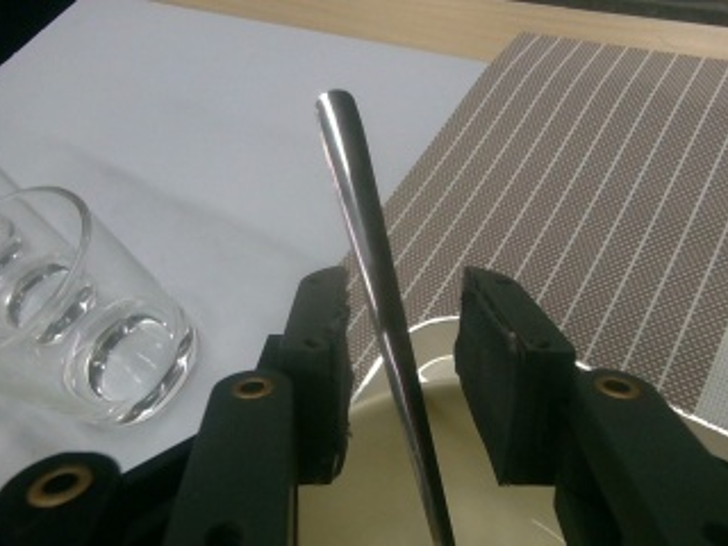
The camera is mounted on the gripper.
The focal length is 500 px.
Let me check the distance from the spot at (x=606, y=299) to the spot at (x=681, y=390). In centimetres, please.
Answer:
Approximately 4.2 cm
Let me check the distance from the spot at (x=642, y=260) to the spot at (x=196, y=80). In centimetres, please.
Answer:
Approximately 31.2 cm
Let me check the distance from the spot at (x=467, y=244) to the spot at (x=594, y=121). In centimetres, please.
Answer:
Approximately 9.6 cm
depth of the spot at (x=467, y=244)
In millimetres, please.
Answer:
Approximately 227 mm
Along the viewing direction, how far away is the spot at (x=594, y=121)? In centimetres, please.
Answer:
Approximately 24.9 cm
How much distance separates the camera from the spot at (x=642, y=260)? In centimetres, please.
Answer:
Approximately 20.3 cm
